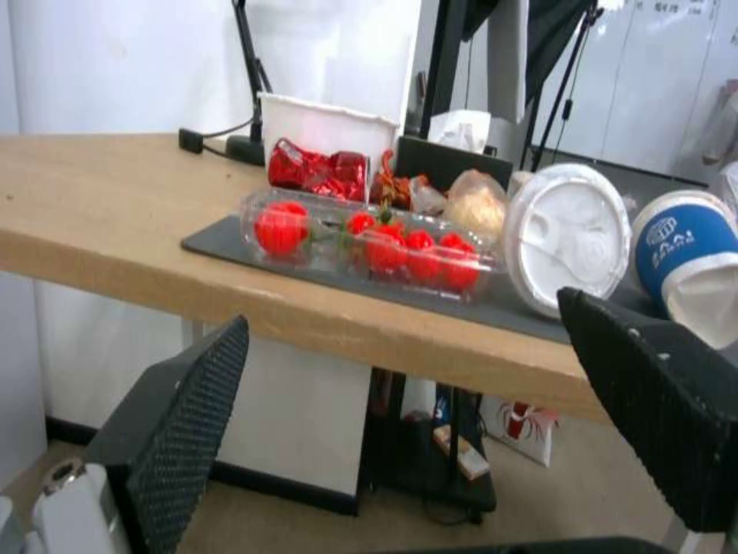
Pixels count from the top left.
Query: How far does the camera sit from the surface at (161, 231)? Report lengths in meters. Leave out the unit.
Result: 0.278
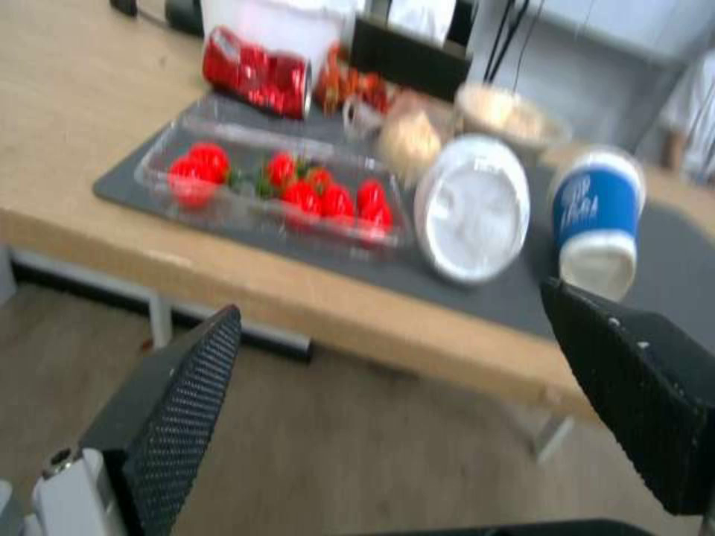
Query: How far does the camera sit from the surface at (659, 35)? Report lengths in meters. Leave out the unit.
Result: 2.215
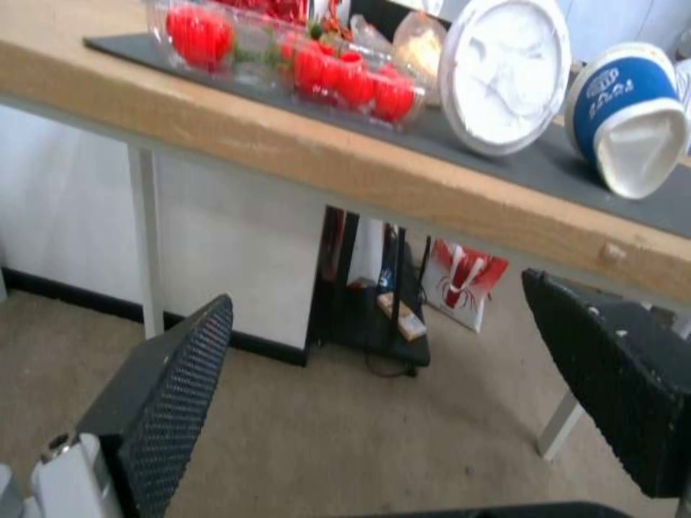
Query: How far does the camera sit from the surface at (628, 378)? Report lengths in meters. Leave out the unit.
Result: 0.073
